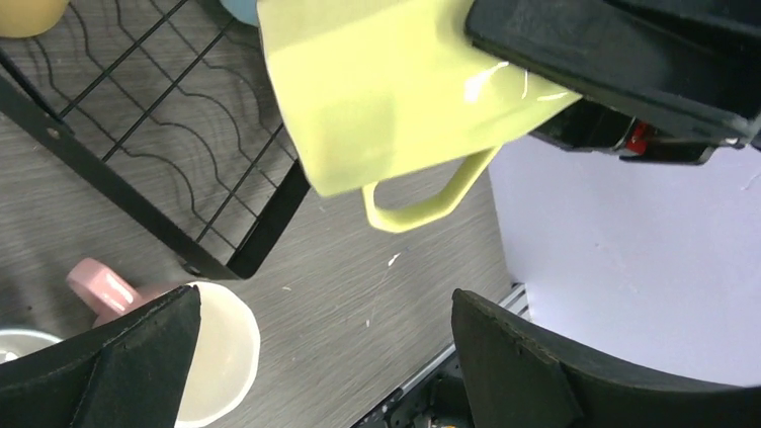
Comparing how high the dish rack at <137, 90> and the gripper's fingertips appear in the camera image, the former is higher.
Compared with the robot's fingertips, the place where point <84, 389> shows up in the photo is lower.
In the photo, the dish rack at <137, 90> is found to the left of the gripper.
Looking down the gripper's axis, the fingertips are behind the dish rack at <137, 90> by 22 centimetres.
